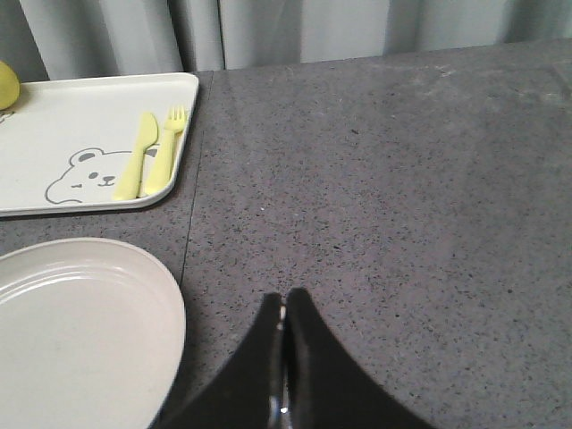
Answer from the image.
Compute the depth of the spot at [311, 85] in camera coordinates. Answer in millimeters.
576

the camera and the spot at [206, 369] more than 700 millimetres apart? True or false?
False.

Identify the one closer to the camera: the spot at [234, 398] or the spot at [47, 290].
spot at [234, 398]

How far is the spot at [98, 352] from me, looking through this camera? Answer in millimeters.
302

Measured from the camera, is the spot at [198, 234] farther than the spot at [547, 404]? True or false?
True.

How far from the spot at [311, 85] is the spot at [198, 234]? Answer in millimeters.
289

